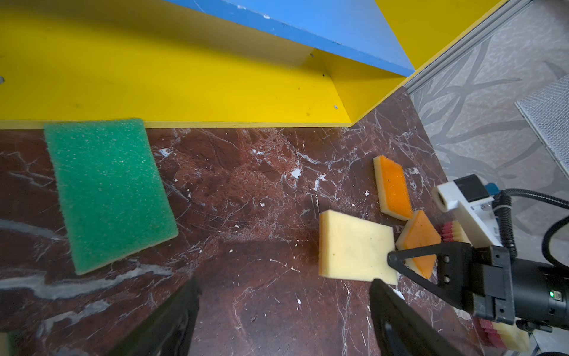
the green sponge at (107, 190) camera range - 16.7 cm
